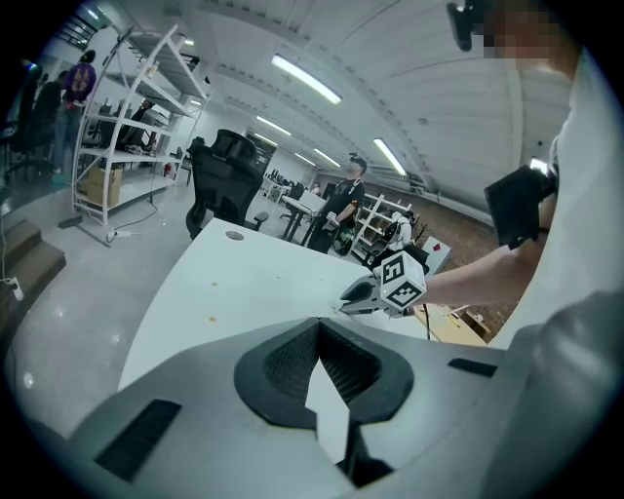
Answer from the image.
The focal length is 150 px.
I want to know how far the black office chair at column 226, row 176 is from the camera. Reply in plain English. The depth at the black office chair at column 226, row 176 is 0.73 m.
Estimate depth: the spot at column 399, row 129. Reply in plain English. In this image, the depth of the spot at column 399, row 129 is roughly 2.06 m.
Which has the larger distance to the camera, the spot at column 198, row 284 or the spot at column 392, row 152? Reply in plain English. Out of the spot at column 198, row 284 and the spot at column 392, row 152, the one further from the camera is the spot at column 392, row 152.
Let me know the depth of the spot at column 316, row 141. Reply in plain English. Along the camera's viewing axis, the spot at column 316, row 141 is 4.53 m out.
